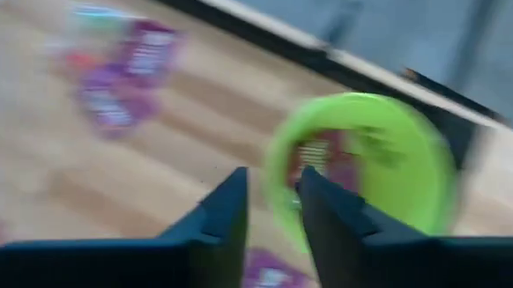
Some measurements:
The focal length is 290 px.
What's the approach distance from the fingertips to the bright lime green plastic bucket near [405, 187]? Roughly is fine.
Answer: 15 centimeters
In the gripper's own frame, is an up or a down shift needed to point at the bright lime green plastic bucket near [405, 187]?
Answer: Down
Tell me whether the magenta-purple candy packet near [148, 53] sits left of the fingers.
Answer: Yes
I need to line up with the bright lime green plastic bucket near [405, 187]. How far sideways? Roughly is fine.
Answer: Right 14 centimeters
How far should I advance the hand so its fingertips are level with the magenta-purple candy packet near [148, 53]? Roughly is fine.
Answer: 27 centimeters
